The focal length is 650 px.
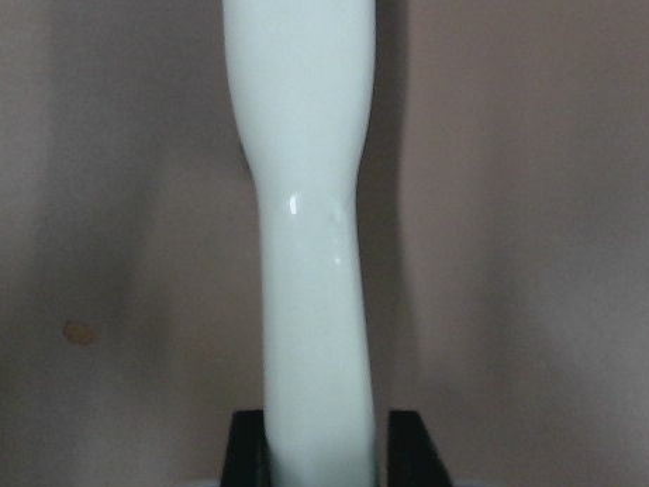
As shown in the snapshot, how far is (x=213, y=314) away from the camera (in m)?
0.211

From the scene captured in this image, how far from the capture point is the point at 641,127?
226mm

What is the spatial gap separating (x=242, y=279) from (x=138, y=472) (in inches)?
2.74

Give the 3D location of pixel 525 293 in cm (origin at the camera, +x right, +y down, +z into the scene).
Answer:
(6.7, 1.6, 22.2)

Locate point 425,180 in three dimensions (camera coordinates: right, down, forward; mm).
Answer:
(33, -21, 218)

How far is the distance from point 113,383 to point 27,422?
30 millimetres

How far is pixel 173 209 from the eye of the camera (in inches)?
8.25

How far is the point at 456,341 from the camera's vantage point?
219 millimetres

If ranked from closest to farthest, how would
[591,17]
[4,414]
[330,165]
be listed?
[330,165] < [4,414] < [591,17]

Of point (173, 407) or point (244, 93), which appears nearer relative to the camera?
point (244, 93)

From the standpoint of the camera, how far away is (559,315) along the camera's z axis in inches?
8.78

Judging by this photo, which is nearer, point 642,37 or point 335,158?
point 335,158

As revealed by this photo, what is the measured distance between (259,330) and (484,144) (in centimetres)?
9.7

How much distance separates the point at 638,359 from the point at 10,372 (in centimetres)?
20.5

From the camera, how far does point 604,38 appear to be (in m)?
0.225

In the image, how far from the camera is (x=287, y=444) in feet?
0.489

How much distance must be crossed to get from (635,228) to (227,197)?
0.450ft

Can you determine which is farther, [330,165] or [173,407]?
[173,407]

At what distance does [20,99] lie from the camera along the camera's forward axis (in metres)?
0.204

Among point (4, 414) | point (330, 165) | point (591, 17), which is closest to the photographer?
point (330, 165)

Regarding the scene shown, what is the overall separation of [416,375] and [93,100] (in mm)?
138

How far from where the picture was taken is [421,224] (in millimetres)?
218

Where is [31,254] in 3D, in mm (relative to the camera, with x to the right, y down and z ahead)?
(-94, 3, 205)
